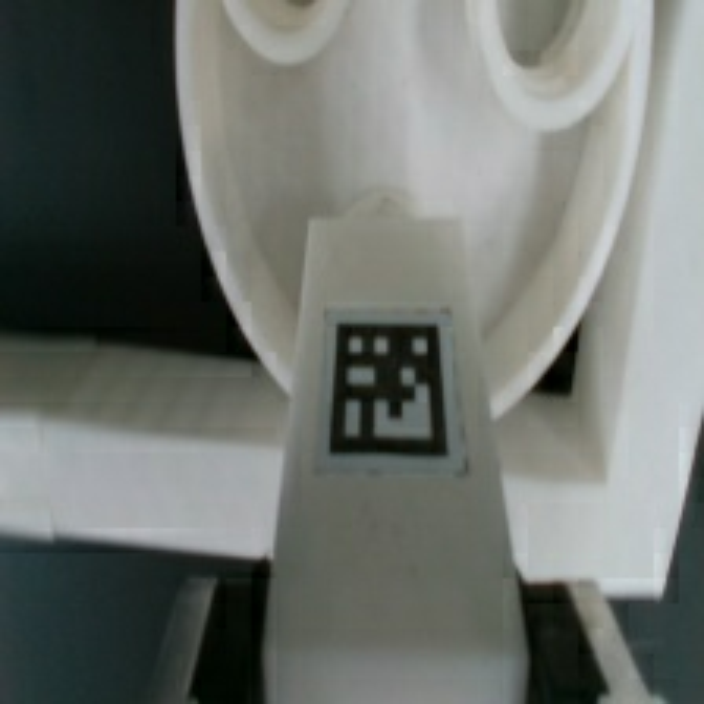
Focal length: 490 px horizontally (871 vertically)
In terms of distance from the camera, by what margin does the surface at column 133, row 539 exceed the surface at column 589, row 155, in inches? Approximately 0.8 in.
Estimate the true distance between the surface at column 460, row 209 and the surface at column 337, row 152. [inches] Estimated: 1.3 in.
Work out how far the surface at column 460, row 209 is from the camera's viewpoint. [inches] I'd say 5.2 in.
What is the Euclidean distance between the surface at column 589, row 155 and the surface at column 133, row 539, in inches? Around 5.2 in.
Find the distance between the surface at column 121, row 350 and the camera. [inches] About 6.3 in from the camera.
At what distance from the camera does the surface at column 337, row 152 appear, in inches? Maybe 5.1 in.
